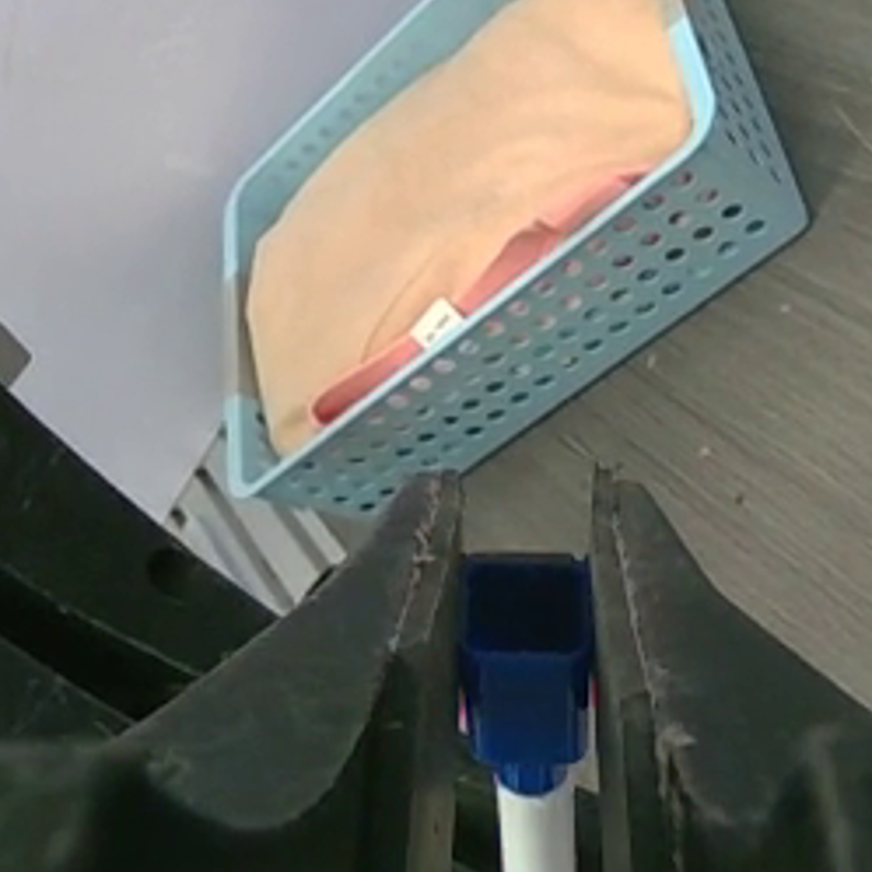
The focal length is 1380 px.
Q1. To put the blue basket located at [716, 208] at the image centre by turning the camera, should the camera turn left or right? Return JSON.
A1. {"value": "right"}

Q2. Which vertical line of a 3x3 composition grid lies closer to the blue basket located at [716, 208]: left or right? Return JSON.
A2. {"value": "right"}

